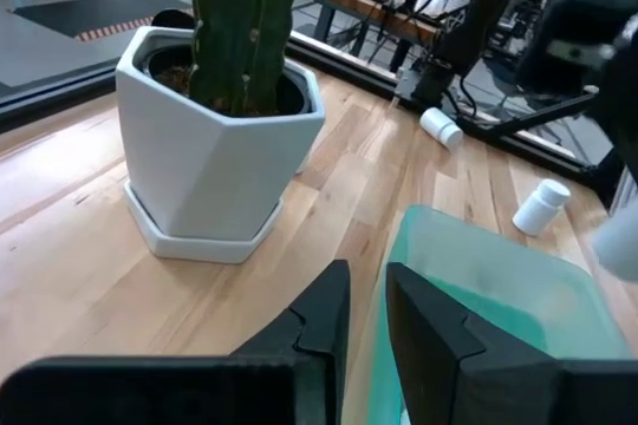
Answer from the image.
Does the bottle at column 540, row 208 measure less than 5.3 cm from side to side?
yes
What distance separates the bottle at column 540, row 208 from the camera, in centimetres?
It's roughly 48.0 cm from the lens.
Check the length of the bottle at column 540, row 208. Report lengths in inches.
Probably 3.0 in.
